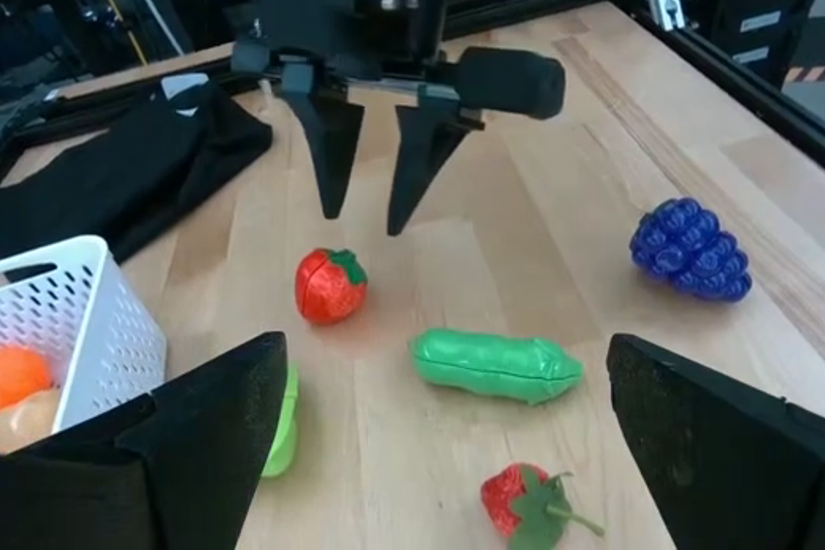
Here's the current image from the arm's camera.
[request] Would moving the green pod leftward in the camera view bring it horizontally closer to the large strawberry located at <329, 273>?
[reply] yes
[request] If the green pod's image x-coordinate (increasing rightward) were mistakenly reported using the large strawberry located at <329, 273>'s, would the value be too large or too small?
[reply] too small
